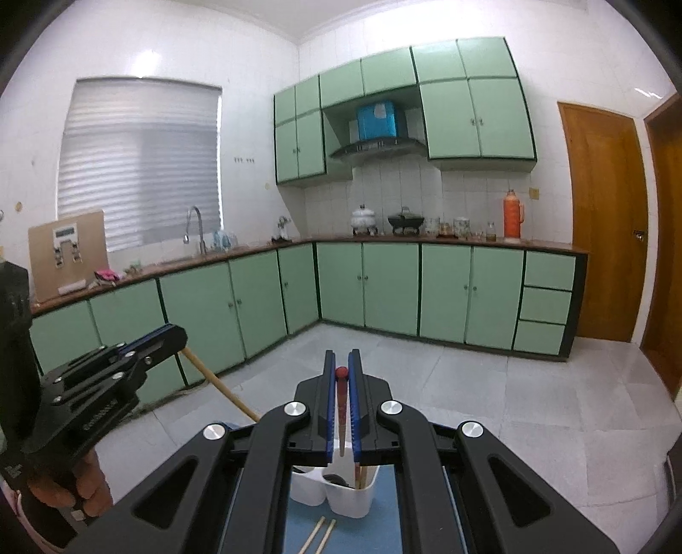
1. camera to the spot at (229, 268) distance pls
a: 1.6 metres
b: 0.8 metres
a
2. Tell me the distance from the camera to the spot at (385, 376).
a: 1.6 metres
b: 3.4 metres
a
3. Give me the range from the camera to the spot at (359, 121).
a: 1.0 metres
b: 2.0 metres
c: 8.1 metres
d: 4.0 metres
b
